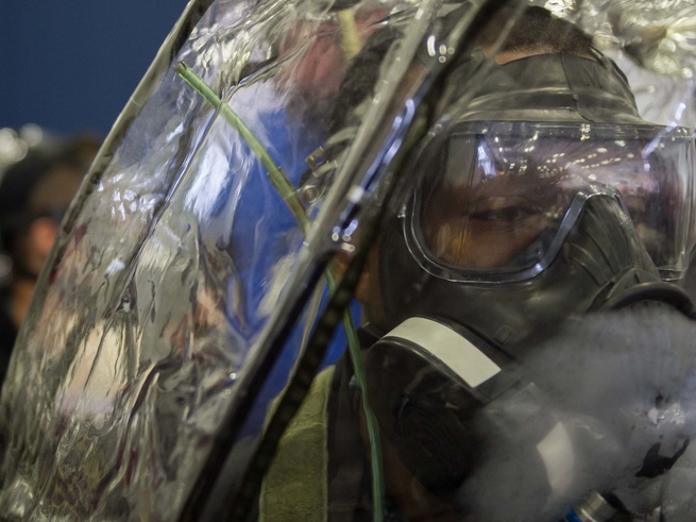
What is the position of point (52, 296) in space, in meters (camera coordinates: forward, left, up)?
(0.91, 0.27, -0.03)

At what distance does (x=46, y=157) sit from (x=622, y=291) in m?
1.76

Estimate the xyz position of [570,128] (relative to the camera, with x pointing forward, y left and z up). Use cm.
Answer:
(72, -16, 9)

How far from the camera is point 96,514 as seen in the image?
2.41ft

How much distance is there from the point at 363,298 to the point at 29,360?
0.36m

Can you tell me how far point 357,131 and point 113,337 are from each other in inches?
10.7

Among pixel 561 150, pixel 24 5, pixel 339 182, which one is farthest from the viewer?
pixel 24 5

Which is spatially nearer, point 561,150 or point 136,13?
point 561,150

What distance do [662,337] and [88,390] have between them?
43 centimetres

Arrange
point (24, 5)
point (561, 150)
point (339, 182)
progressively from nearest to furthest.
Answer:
point (339, 182), point (561, 150), point (24, 5)

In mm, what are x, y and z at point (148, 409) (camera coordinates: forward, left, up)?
(708, 140, -104)

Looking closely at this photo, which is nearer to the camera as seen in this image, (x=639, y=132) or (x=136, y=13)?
(x=639, y=132)

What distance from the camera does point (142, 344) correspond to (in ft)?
2.44

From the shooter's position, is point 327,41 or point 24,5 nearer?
point 327,41

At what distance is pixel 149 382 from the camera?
0.72 meters

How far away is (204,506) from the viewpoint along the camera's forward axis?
1.98 ft

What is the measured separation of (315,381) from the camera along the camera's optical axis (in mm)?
737

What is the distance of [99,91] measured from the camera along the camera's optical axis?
20.5 feet

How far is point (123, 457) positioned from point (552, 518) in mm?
301

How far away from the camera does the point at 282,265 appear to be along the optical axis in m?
0.67

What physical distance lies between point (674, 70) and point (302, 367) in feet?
1.30

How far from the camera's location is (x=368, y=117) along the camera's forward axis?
617 mm

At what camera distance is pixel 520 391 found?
27.0 inches
